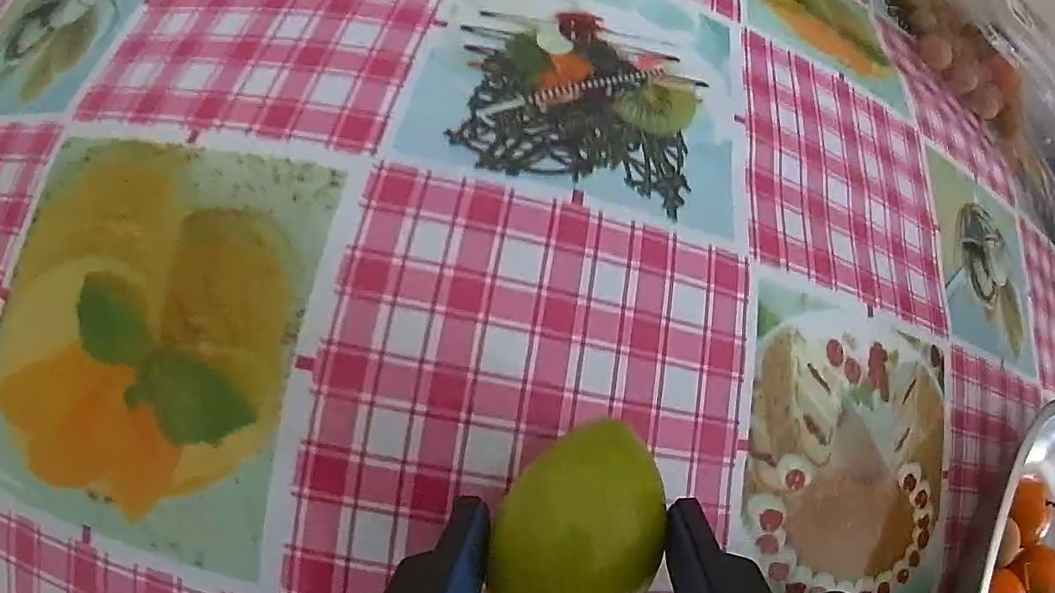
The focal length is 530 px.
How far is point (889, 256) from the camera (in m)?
0.202
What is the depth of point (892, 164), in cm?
21.7
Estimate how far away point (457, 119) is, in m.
0.149
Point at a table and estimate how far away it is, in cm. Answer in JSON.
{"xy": [531, 316], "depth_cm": 14.5}
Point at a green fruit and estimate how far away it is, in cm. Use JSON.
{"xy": [574, 532], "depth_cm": 10.6}
